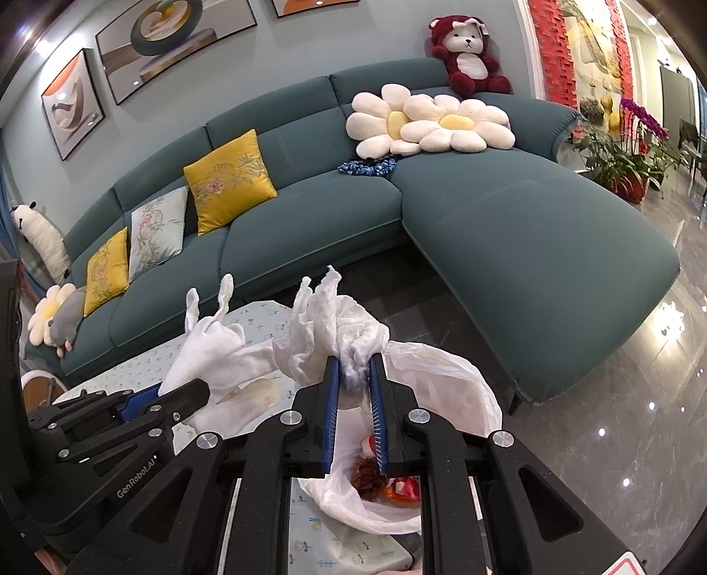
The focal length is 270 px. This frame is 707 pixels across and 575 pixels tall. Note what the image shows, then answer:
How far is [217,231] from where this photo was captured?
3.637 ft

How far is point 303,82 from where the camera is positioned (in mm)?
1106

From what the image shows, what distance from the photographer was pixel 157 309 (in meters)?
0.884

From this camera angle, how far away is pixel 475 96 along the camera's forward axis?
1.131 m

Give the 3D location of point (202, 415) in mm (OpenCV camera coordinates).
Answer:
(-95, 73, 140)

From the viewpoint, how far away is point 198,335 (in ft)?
0.529

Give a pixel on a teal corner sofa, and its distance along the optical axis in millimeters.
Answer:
(309, 221), 906 millimeters

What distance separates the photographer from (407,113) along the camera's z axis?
1.115 m

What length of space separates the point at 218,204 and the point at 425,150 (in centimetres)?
95.3

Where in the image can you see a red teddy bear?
(469, 58)

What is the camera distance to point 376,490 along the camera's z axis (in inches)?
15.33

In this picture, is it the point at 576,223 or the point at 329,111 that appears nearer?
the point at 576,223

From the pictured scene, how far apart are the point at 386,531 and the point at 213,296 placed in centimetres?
92.1

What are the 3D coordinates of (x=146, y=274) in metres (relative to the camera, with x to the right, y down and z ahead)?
(-0.992, -0.111, 1.026)

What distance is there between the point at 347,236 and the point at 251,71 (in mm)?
1164

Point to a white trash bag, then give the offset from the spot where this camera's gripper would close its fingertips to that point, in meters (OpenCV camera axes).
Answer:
[446, 381], offset (0.124, 0.077, 0.220)

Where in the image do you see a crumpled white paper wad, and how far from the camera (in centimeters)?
(327, 336), 12.6 centimeters

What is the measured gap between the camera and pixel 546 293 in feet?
1.425

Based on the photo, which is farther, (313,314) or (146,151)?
(146,151)

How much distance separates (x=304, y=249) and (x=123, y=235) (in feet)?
3.920
